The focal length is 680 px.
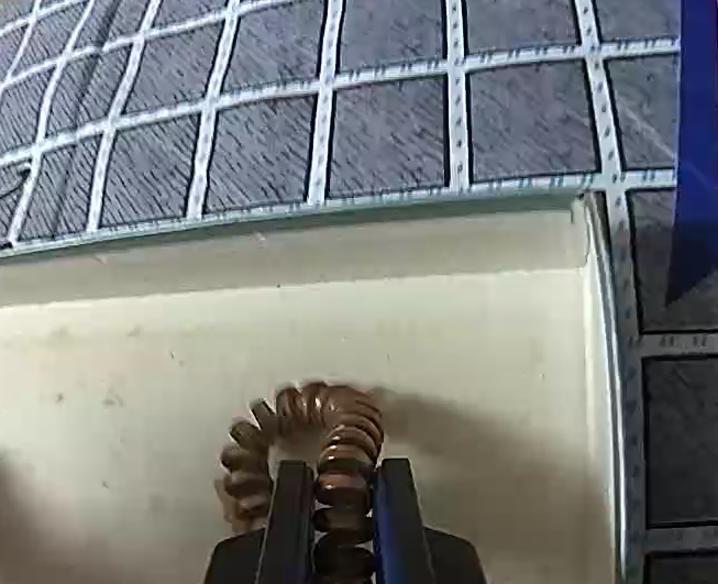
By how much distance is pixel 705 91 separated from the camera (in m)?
0.156

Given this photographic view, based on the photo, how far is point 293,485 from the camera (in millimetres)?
108

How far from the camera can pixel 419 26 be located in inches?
7.58

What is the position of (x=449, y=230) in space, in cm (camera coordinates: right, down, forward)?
(1.8, -1.3, 13.8)

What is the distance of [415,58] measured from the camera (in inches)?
7.42

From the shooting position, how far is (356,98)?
0.622 feet

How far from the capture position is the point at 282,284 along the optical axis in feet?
0.558

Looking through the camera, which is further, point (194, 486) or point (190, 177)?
point (190, 177)

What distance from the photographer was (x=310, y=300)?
16.8 cm

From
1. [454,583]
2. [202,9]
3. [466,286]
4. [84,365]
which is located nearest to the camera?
[454,583]

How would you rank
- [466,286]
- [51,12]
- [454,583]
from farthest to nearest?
[51,12] > [466,286] > [454,583]

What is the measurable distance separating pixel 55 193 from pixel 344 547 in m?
0.169

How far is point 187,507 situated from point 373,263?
7.5 centimetres

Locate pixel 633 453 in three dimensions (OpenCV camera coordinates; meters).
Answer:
(0.059, 0.034, 0.133)

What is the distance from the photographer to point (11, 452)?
0.182 m

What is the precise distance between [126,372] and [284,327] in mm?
48

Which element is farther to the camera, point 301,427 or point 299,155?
point 299,155

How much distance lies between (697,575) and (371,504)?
72 millimetres

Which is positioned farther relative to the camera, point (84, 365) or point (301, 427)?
point (84, 365)

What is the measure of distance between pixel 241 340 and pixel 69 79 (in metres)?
0.143

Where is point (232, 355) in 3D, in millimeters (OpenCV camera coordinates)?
(-32, 16, 170)

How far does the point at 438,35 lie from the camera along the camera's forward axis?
0.189m

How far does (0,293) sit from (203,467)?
0.092m
